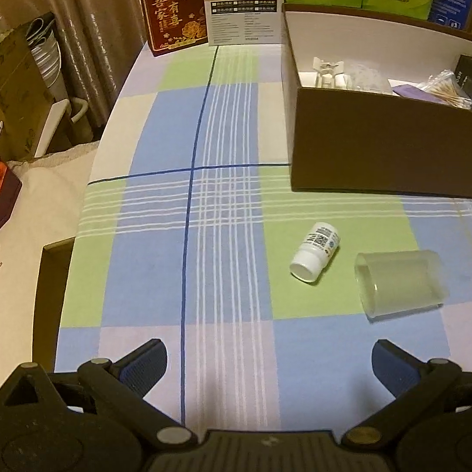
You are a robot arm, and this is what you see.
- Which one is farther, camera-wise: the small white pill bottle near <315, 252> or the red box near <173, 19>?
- That's the red box.
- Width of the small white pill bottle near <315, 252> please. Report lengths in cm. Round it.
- Roughly 3 cm.
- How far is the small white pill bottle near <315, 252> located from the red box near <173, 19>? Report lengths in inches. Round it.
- That's roughly 18 in.
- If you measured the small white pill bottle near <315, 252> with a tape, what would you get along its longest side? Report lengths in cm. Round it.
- That's around 5 cm.
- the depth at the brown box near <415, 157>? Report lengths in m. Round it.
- Somewhere near 0.27 m.
